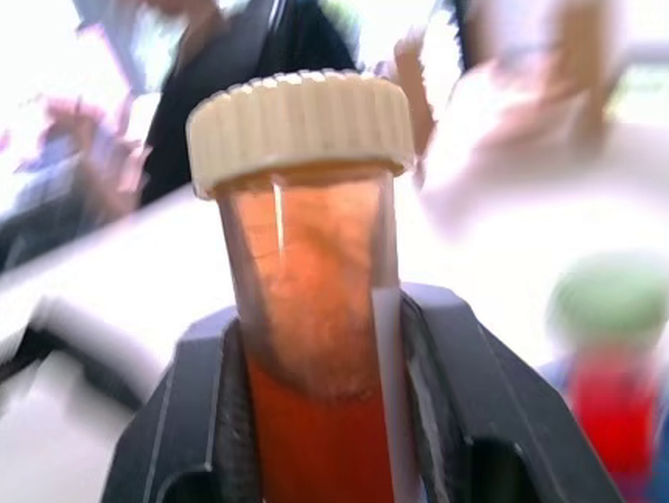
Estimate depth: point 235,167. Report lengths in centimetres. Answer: The camera is 8 cm from point 235,167.
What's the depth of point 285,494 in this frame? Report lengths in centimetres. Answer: The depth is 9 cm.
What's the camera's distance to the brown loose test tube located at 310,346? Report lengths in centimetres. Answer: I'd say 8 cm.
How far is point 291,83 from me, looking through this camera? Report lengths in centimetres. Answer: 8 cm from the camera.
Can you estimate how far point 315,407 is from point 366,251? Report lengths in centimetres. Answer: Somewhere around 2 cm.
